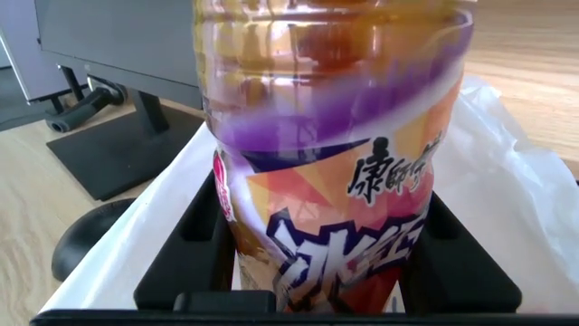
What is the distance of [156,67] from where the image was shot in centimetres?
23.0

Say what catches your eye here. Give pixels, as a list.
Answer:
- shopping bag [507,189]
- tea bottle [335,155]

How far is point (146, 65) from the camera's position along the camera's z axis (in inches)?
9.45

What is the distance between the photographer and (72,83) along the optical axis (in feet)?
2.596

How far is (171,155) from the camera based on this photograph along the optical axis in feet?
0.976

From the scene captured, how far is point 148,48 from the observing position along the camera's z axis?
23.2cm

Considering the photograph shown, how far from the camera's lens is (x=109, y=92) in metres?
0.499

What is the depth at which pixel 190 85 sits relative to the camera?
0.669ft
